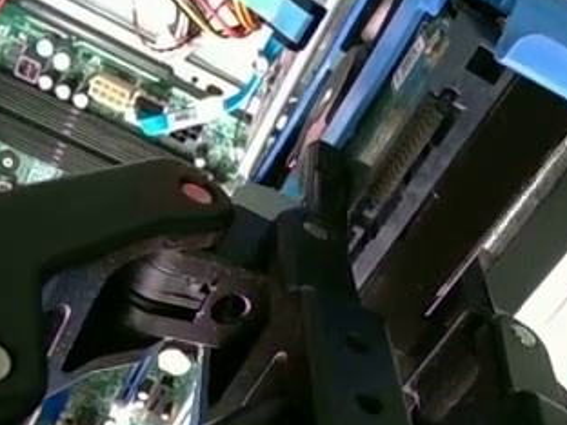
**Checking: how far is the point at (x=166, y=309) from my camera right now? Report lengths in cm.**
11.5 centimetres

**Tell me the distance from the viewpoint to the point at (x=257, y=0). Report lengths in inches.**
7.5 inches

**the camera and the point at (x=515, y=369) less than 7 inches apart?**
yep

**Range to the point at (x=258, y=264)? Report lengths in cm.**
11.5 centimetres

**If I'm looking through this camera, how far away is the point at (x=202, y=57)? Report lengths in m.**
0.377 metres

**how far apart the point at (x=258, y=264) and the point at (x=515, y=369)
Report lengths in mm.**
44 millimetres

